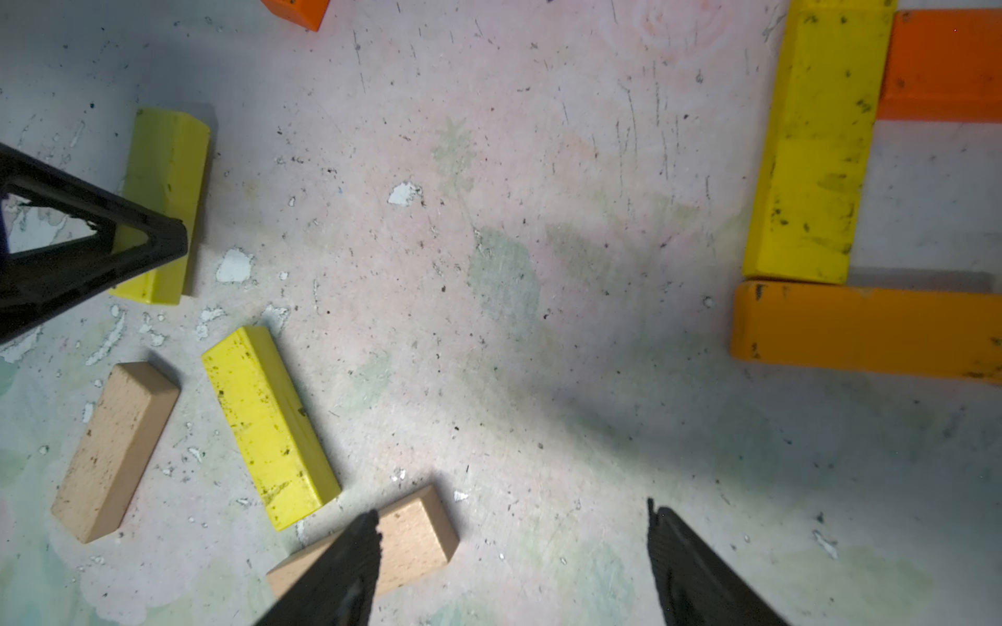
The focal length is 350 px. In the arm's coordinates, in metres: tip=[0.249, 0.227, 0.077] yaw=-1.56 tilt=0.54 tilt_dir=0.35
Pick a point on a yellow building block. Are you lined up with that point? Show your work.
Yellow building block: at (168, 151)
Going straight down, the gripper lands at: (534, 451)
Offset right in the image ≈ -0.173 m
Offset up in the image ≈ 0.130 m
Image right, in the arm's axes = (cos(yaw), sin(yaw)) = (cos(-1.56), sin(-1.56)) = (0.011, -1.000)
Image up, in the arm's axes = (-sin(yaw), cos(yaw)) = (1.000, 0.011)
Move = offset right × image right + offset up × image up = -0.173 × (0.011, -1.000) + 0.130 × (1.000, 0.011) = (0.128, 0.174) m
Target = tip + move = (0.249, 0.227) + (0.128, 0.174) = (0.377, 0.401) m
Length of the move = √(0.128² + 0.174²) = 0.216 m
Lined up (within 0.02 m)? 0.216 ≥ 0.02, so no
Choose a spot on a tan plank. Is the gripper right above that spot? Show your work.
Tan plank: at (123, 431)
Going straight down, the gripper lands at: (534, 451)
Offset right in the image ≈ -0.214 m
Offset up in the image ≈ 0.001 m
Image right, in the arm's axes = (cos(yaw), sin(yaw)) = (cos(-1.56), sin(-1.56)) = (0.011, -1.000)
Image up, in the arm's axes = (-sin(yaw), cos(yaw)) = (1.000, 0.011)
Move = offset right × image right + offset up × image up = -0.214 × (0.011, -1.000) + 0.001 × (1.000, 0.011) = (-0.001, 0.214) m
Target = tip + move = (0.249, 0.227) + (-0.001, 0.214) = (0.248, 0.441) m
Length of the move = √((-0.001)² + 0.214²) = 0.214 m
Lined up (within 0.02 m)? 0.214 ≥ 0.02, so no
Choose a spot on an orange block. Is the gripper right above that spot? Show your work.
Orange block: at (892, 331)
Going straight down, the gripper lands at: (534, 451)
Offset right in the image ≈ 0.126 m
Offset up in the image ≈ 0.050 m
Image right, in the arm's axes = (cos(yaw), sin(yaw)) = (cos(-1.56), sin(-1.56)) = (0.011, -1.000)
Image up, in the arm's axes = (-sin(yaw), cos(yaw)) = (1.000, 0.011)
Move = offset right × image right + offset up × image up = 0.126 × (0.011, -1.000) + 0.050 × (1.000, 0.011) = (0.051, -0.125) m
Target = tip + move = (0.249, 0.227) + (0.051, -0.125) = (0.300, 0.102) m
Length of the move = √(0.051² + (-0.125)²) = 0.135 m
Lined up (within 0.02 m)? 0.135 ≥ 0.02, so no
